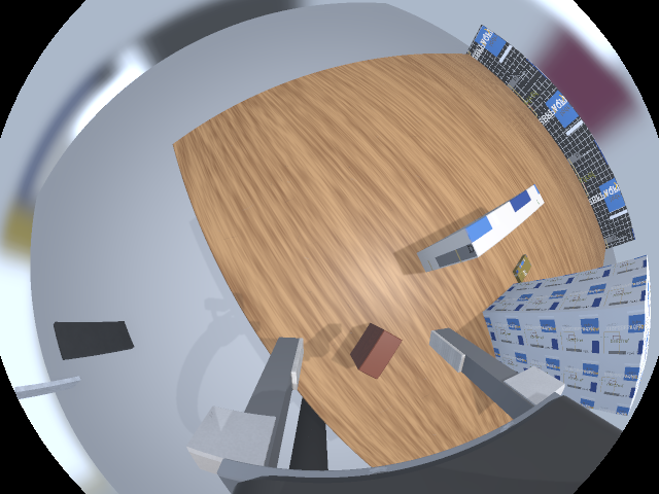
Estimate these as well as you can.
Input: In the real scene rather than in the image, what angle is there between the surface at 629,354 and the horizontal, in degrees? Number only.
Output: 90
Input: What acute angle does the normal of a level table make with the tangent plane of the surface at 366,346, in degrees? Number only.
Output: 0
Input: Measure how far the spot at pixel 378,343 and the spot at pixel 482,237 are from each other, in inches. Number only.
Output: 5.8
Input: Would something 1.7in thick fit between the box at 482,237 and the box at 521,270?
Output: yes
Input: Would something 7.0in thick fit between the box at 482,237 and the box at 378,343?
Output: no
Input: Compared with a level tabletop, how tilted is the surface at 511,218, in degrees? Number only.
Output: 0
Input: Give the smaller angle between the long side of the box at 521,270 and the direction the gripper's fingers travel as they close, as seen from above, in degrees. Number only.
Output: 35
